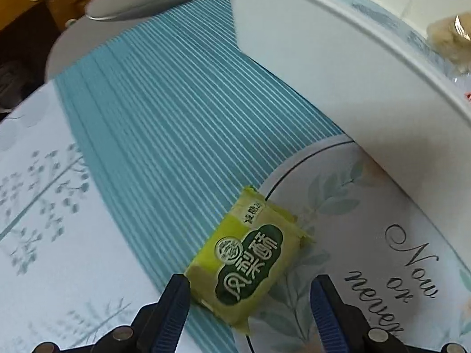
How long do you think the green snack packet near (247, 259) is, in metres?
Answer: 0.062 m
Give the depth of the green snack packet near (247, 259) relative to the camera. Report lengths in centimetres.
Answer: 12.9 cm
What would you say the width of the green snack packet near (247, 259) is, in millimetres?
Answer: 39 mm
